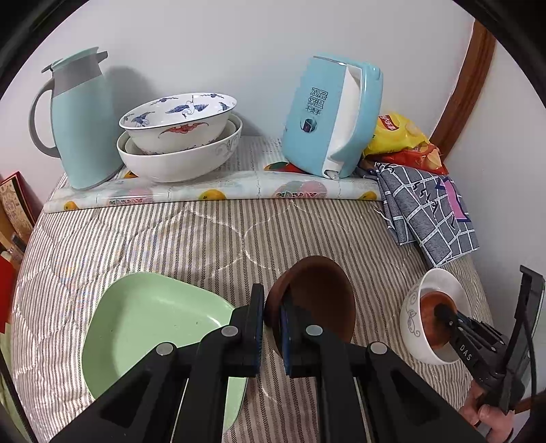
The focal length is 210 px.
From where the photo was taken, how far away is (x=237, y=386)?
13.6 centimetres

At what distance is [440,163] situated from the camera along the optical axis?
30.8 cm

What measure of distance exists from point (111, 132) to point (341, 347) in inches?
15.71

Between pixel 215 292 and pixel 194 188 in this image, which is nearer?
pixel 215 292

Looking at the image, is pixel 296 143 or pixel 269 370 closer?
pixel 269 370

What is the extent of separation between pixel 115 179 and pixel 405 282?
0.495m

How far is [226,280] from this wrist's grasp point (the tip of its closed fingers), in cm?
10.2

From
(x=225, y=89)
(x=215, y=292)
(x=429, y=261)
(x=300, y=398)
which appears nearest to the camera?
(x=300, y=398)

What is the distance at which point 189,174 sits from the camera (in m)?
0.247

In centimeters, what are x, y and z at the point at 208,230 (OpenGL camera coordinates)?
(-7.6, 0.8, -25.4)

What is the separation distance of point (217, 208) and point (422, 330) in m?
0.287

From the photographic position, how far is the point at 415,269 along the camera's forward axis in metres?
0.268

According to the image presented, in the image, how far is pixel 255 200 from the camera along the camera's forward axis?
29.4 cm

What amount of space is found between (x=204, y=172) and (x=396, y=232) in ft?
1.002

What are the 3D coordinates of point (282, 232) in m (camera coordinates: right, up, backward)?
(0.016, 0.005, -0.269)

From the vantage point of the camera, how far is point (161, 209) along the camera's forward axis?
0.857 feet

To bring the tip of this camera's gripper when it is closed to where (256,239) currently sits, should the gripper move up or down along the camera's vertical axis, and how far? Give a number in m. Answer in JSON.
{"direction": "up", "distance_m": 0.031}

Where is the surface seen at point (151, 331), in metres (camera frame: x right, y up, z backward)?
(-0.111, -0.089, -0.160)

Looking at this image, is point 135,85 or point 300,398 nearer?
point 300,398

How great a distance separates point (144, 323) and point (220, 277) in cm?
9.7

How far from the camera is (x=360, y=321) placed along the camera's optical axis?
0.213m

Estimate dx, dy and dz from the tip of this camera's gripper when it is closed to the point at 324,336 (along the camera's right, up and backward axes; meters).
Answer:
(0.021, -0.003, 0.059)

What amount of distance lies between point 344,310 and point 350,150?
0.212m

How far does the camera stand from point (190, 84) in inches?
11.50

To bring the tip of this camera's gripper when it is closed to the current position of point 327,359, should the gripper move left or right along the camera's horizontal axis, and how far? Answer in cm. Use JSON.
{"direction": "right", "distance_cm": 2.0}

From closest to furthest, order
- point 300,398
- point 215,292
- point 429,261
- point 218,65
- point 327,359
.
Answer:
point 327,359 < point 300,398 < point 215,292 < point 429,261 < point 218,65

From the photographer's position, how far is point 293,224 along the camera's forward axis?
28.0cm
